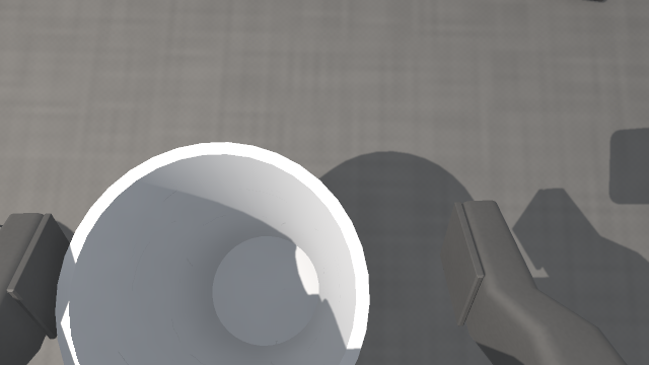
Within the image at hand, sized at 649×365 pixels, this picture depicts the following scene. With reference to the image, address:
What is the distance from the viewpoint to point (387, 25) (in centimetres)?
22.2

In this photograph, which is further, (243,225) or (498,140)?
(498,140)

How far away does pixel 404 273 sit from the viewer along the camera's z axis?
0.198 metres

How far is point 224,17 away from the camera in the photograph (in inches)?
8.82

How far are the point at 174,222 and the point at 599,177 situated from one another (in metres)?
0.175

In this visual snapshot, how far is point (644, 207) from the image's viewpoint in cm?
20.3

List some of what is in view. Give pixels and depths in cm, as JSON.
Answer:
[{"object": "cup", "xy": [214, 267], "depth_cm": 19.2}]

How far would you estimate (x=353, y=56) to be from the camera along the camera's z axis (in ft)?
0.719

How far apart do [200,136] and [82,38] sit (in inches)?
2.96

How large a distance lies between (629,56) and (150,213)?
0.706 feet

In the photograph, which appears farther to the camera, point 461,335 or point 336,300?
point 461,335

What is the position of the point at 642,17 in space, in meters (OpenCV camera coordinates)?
(0.147, -0.076, 0.221)

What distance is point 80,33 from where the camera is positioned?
0.733 feet

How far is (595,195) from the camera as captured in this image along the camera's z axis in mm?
204

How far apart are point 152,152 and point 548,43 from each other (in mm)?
185

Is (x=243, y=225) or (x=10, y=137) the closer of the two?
(x=243, y=225)

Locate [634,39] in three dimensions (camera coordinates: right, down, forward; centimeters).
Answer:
(14.2, -6.6, 21.9)

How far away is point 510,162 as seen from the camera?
20.7cm
